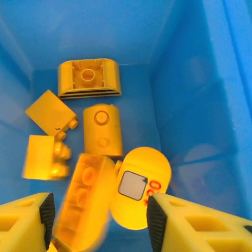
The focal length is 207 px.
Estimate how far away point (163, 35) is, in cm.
16.7
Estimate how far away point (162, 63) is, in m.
0.179
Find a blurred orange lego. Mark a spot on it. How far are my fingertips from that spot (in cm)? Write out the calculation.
Where the fingertips would meet: at (100, 203), depth ≈ 9.4 cm
Blurred orange lego: at (82, 201), depth ≈ 13.9 cm
Forward = object depth - fingertip depth = 13.9 - 9.4 = 4.5 cm
Right of the fingertips ≈ -1.2 cm
Down from the fingertips ≈ 1.6 cm
Total distance = √(forward² + right² + down²) = √(4.5² + (-1.2)² + 1.6²) = 4.9 cm
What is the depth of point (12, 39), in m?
0.169
